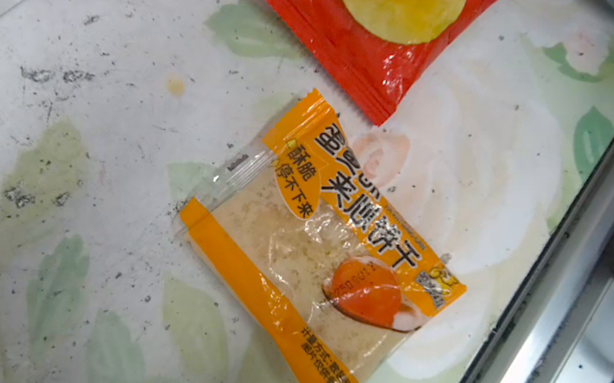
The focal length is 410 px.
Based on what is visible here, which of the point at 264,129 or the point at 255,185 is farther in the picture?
the point at 264,129

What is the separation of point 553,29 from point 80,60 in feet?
0.74

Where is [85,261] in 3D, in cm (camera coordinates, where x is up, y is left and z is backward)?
(-2.7, 9.2, -16.4)

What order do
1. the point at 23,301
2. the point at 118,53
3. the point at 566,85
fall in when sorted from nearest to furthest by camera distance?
1. the point at 23,301
2. the point at 118,53
3. the point at 566,85

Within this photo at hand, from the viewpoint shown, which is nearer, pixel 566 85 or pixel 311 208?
pixel 311 208

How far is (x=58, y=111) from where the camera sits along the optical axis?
0.578ft

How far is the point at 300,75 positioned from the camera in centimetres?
19.4

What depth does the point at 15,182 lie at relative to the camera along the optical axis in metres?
0.17

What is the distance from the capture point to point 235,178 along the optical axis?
0.17 m

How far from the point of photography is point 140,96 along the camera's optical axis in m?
0.18

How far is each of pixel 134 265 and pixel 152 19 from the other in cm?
10.5

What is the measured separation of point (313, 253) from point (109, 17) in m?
0.14

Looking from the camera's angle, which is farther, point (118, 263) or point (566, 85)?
point (566, 85)

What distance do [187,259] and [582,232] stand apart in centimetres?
17.9

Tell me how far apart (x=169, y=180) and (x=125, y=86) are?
0.04m

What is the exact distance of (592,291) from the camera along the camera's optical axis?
19.2 cm

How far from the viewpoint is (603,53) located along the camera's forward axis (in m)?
0.22

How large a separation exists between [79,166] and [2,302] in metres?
0.06

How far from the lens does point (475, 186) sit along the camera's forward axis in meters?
0.19

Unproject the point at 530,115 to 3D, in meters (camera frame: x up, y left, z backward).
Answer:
(0.033, -0.104, -0.205)

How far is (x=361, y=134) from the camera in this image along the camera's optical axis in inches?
7.55

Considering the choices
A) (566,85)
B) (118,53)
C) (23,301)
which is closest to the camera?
(23,301)

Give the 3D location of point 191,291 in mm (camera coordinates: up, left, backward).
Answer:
(-39, 49, -167)
